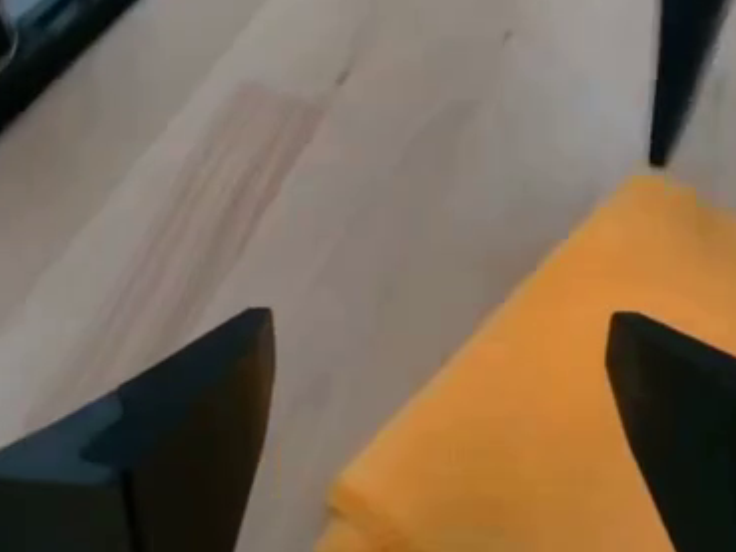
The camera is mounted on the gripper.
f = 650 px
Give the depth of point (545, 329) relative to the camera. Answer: 17.7 centimeters.
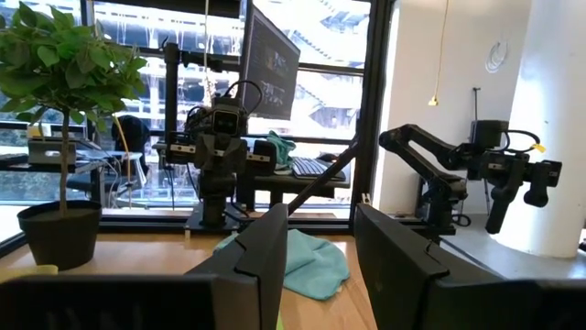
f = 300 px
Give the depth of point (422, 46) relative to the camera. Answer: 298.4 centimeters.
